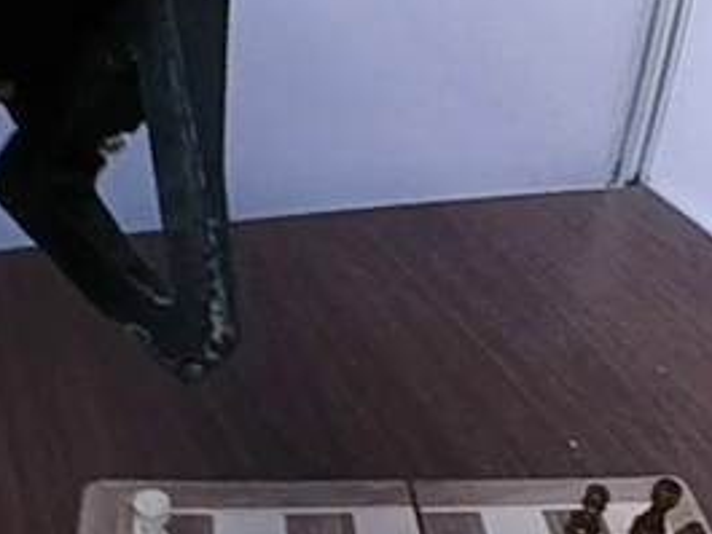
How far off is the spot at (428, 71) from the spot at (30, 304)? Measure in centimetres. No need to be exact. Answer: approx 37 centimetres
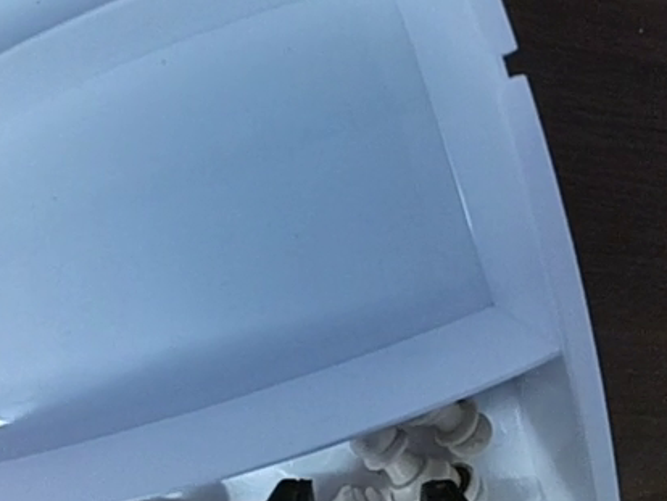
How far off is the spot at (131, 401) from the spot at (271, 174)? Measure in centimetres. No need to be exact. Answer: approx 6 centimetres
